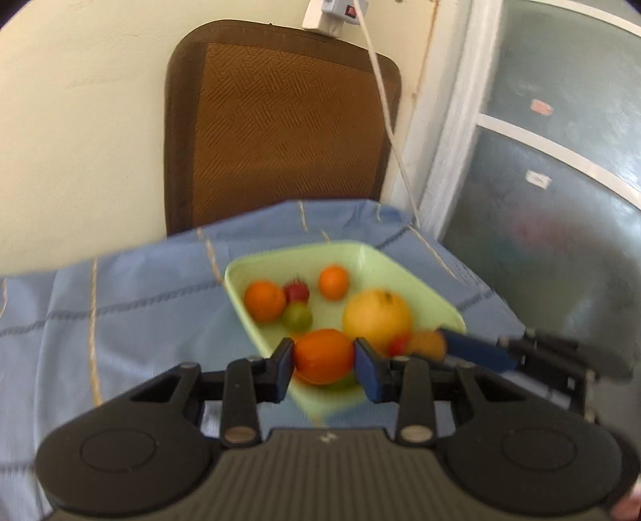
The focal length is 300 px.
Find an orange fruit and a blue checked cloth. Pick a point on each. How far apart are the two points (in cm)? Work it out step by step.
Orange fruit: pixel (263, 299), depth ≈ 25.7 cm
Blue checked cloth: pixel (94, 328), depth ≈ 22.0 cm
Gap across the image ≈ 17.2 cm
Depth gap = 25.7 − 22.0 = 3.7 cm
Total distance = √(gap across the image² + depth gap²) = √(17.2² + 3.7²) = 17.6 cm
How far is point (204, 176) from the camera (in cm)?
33.5
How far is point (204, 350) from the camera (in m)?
0.233
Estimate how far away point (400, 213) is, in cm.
52.4
